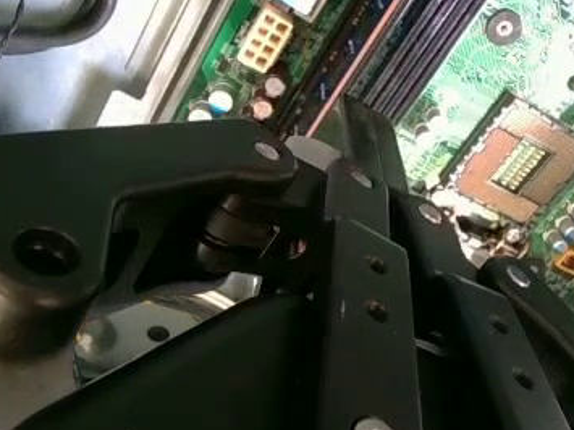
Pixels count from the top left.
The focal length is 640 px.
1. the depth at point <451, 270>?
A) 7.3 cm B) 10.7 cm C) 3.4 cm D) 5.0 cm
B) 10.7 cm
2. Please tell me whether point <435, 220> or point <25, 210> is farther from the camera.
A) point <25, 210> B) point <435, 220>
B) point <435, 220>
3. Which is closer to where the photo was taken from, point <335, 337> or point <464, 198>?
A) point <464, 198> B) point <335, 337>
B) point <335, 337>
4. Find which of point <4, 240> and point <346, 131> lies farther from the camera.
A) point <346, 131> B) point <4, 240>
A) point <346, 131>
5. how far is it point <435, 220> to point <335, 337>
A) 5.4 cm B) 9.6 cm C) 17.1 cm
A) 5.4 cm
